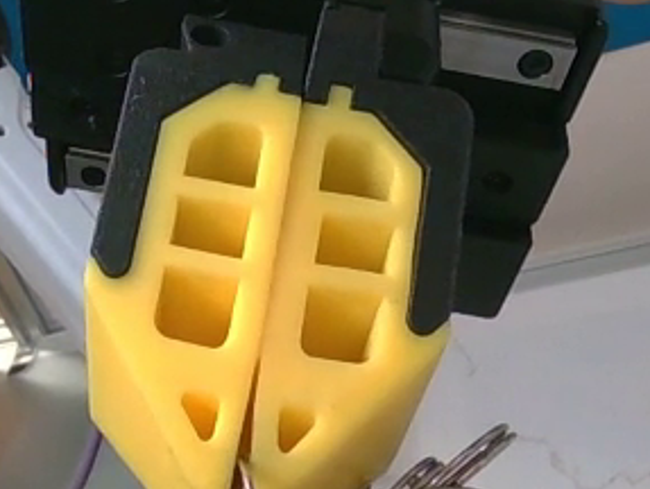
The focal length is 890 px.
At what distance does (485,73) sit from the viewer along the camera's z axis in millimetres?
166

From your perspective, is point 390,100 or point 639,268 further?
point 639,268

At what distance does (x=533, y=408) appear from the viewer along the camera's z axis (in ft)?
1.917

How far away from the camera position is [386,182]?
0.133 meters

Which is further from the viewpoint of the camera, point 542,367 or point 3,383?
point 3,383

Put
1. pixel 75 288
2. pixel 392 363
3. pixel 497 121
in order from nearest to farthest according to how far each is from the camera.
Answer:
pixel 392 363 < pixel 497 121 < pixel 75 288

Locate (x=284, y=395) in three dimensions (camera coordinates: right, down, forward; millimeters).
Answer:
(-5, 20, 115)

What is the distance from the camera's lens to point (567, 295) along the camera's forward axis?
26.50 inches

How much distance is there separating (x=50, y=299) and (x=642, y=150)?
1.656ft

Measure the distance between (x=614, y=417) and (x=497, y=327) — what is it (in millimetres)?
127

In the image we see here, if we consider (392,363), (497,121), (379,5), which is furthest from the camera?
(497,121)

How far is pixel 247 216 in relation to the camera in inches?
4.91

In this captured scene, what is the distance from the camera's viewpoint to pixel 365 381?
11.8cm

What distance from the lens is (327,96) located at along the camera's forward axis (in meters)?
0.136

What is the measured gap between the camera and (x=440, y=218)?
129mm

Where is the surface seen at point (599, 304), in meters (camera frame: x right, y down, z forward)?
(0.196, 0.044, 0.656)

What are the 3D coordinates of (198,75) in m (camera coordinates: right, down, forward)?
(-0.019, -0.025, 0.135)

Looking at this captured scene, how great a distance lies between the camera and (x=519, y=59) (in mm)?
164

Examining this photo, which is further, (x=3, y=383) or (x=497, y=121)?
(x=3, y=383)

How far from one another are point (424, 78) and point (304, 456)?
65 mm

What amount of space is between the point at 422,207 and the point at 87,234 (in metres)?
0.343

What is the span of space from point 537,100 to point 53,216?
0.323 m
